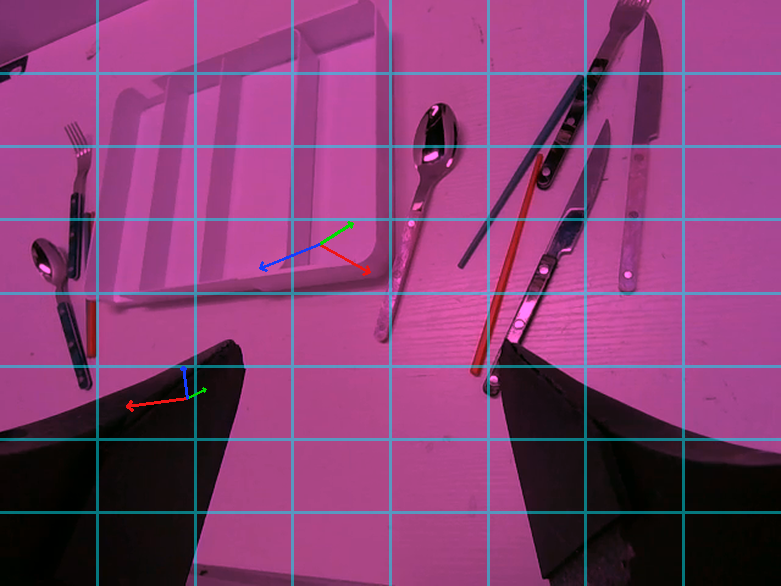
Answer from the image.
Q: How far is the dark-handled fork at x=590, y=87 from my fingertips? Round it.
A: 13 inches.
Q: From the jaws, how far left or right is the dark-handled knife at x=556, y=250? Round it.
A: Right: 5 inches.
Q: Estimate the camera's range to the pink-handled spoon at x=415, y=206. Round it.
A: 16 inches.
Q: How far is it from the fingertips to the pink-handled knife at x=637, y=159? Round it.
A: 12 inches.
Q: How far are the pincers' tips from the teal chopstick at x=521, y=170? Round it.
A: 12 inches.
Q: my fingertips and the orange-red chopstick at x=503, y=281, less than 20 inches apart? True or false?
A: True.
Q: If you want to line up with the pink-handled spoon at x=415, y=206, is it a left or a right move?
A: Right.
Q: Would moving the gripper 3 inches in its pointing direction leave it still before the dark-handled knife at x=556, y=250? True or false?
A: True.
